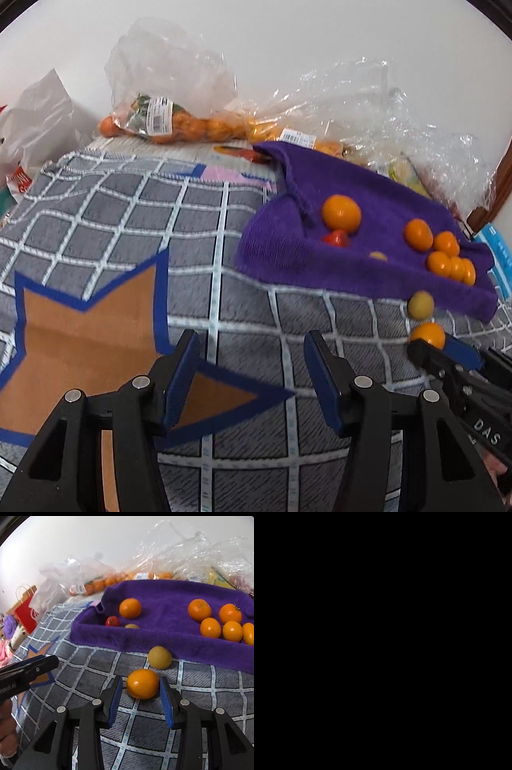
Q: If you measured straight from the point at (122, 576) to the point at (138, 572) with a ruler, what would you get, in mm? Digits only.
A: 70
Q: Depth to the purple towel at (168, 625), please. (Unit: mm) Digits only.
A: 184
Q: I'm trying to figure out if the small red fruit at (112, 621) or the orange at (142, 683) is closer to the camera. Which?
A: orange
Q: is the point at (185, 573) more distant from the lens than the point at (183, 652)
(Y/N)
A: Y
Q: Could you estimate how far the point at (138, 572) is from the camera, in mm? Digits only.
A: 345
